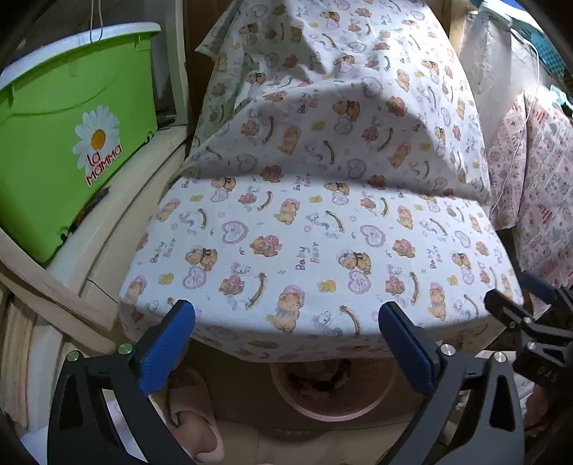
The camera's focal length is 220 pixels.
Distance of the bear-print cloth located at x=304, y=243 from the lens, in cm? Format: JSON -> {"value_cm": 24.8}
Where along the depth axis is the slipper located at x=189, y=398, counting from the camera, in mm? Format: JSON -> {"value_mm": 393}
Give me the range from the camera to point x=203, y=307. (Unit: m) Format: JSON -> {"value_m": 0.191}
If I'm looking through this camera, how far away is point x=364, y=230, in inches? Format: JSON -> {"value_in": 10.4}
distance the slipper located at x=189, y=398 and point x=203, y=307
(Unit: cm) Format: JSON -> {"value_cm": 41.2}
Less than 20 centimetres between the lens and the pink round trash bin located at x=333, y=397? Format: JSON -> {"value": false}
